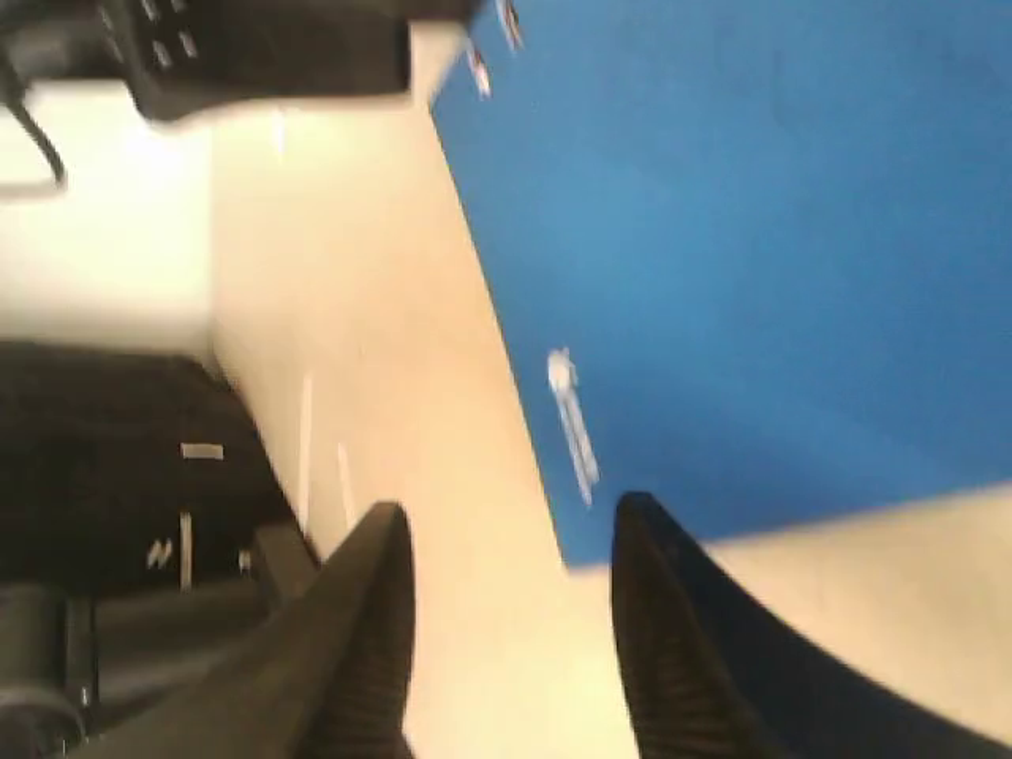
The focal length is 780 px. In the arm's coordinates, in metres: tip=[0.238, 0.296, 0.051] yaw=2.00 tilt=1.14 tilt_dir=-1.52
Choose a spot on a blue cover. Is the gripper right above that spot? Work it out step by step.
Blue cover: at (739, 204)
Where the gripper would land: (761, 518)
Error right in the picture ≈ -0.003 m
Error up in the picture ≈ 0.059 m
Picture right, in the arm's axes = (cos(yaw), sin(yaw)) = (cos(2.00), sin(2.00)) = (-0.416, 0.909)
Picture up, in the arm's axes = (-sin(yaw), cos(yaw)) = (-0.909, -0.416)
Move = error right · picture right + error up · picture up = -0.003 · (-0.416, 0.909) + 0.059 · (-0.909, -0.416) = (-0.052, -0.027) m
New position = tip + move = (0.238, 0.296) + (-0.052, -0.027) = (0.186, 0.269) m
Distance to move = √((-0.052)² + (-0.027)²) = 0.059 m
Lined up (within 0.02 m)? 0.059 ≥ 0.02, so no
